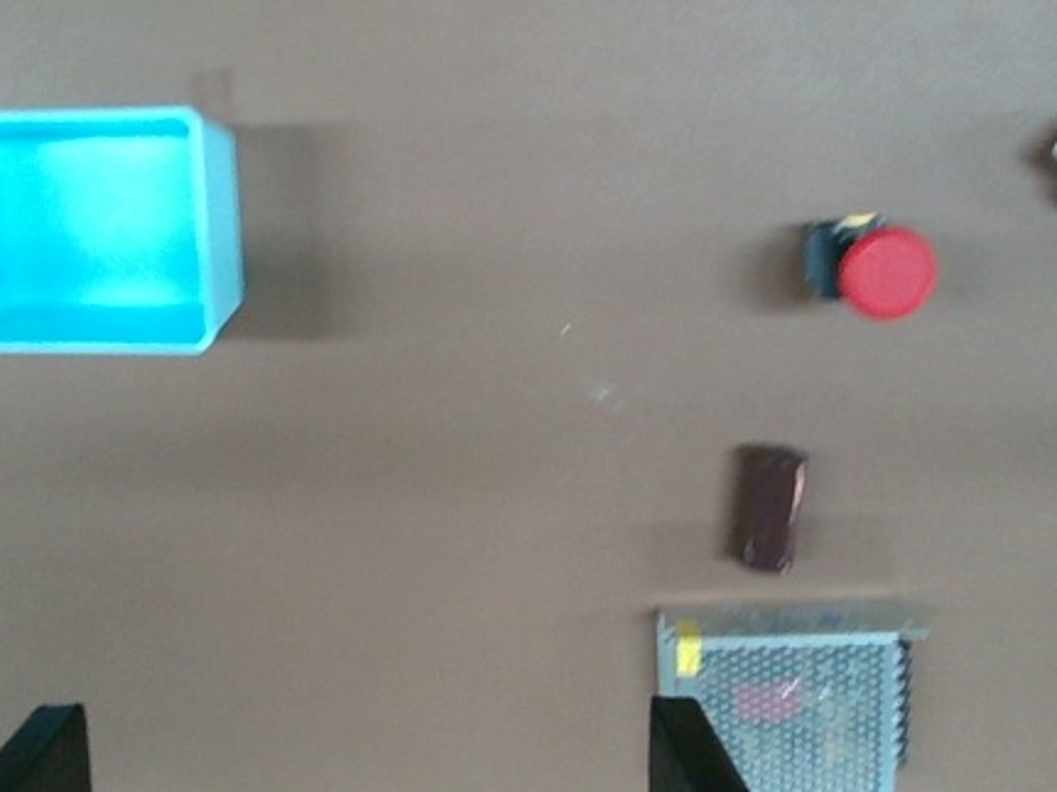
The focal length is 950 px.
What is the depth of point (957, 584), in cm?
50.0
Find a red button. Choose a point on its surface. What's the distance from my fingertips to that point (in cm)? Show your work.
Where the fingertips would meet: pixel (374, 723), depth ~ 16.4 cm
Red button: pixel (886, 268), depth ~ 39.5 cm
Forward = object depth - fingertip depth = 39.5 - 16.4 = 23.1 cm
Right of the fingertips ~ 19.9 cm
Down from the fingertips ~ -10.2 cm
Total distance = sqrt(forward**2 + right**2 + down**2) = sqrt(23.1**2 + 19.9**2 + (-10.2)**2) = 32.2 cm
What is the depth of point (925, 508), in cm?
49.2
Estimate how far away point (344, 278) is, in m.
0.493
